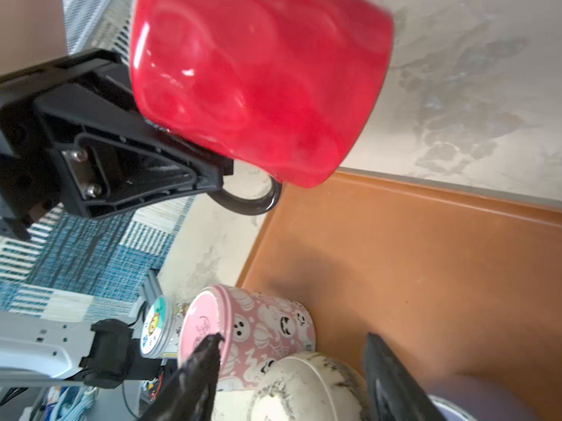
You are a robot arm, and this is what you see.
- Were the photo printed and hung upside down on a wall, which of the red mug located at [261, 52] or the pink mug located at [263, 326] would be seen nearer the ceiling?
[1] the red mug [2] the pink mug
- [2]
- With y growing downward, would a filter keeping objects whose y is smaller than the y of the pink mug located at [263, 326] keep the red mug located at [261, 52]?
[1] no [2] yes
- [2]
